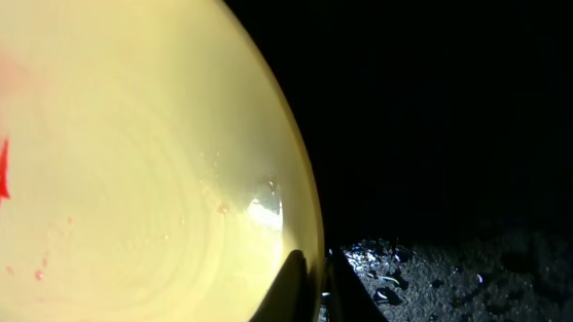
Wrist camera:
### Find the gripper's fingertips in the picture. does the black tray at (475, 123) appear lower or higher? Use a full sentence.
In the picture, the black tray at (475, 123) appears higher than the gripper's fingertips.

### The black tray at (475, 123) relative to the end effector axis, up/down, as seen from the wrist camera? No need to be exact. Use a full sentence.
In the wrist camera image, the vertical offset of the black tray at (475, 123) from the gripper's pointing line is 4 centimetres up.

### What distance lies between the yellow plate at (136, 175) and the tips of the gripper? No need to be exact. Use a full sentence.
The distance separating the yellow plate at (136, 175) from the fingertips is 7 centimetres.

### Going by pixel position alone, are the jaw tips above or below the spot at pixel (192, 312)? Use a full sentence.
In the image, the jaw tips are above the spot at pixel (192, 312).

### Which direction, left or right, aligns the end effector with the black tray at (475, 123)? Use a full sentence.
To center on the black tray at (475, 123), the arm must translate right.

